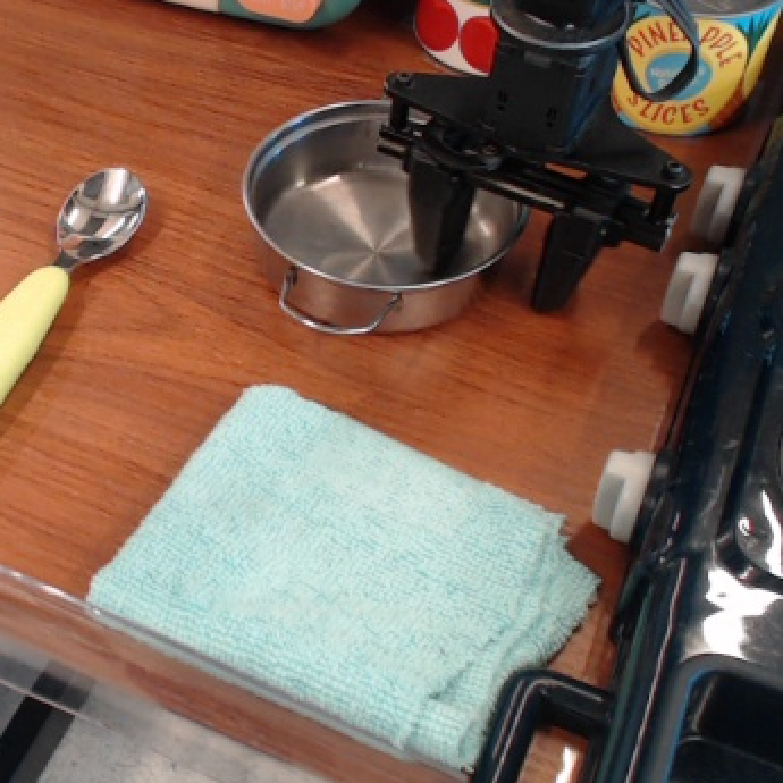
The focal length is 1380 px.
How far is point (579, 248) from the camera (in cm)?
44.9
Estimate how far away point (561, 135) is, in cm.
43.0
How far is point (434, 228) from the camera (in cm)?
47.9
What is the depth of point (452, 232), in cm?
49.8
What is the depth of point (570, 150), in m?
0.44
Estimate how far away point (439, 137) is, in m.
0.46
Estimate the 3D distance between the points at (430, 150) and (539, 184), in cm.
3.7
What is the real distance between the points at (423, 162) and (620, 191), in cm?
6.4
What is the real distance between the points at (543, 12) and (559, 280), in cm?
9.7
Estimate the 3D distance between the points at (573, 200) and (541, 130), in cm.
3.0
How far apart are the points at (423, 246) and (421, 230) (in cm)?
0.7
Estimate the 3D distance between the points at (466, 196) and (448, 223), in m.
0.01
